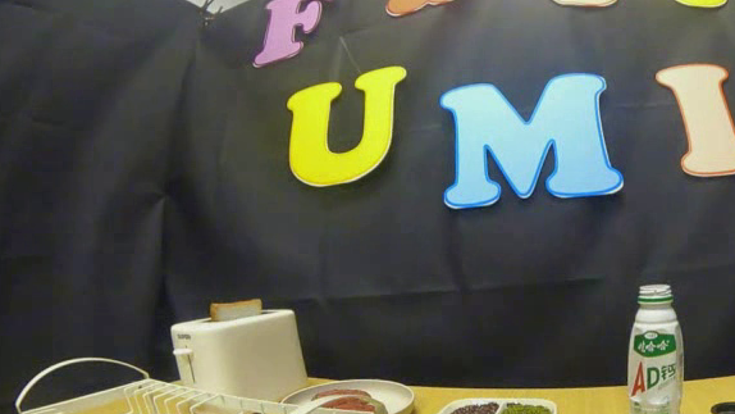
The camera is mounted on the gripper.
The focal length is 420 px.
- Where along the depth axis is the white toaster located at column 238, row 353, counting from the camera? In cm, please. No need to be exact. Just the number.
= 57
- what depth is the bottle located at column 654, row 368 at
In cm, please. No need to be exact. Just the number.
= 31
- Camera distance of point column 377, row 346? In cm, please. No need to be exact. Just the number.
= 80
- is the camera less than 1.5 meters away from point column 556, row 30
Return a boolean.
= true
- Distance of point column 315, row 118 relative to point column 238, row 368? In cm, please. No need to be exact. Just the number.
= 65
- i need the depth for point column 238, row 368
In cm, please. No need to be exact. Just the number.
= 56
